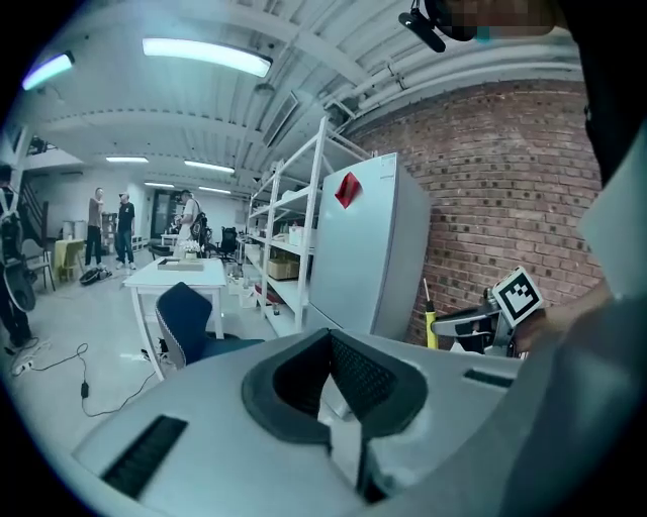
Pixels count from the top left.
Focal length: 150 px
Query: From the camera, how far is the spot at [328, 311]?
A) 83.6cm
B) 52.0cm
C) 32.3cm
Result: A)
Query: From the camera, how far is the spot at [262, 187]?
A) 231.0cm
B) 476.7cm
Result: A)
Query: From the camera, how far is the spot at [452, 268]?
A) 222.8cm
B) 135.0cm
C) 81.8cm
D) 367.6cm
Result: C)
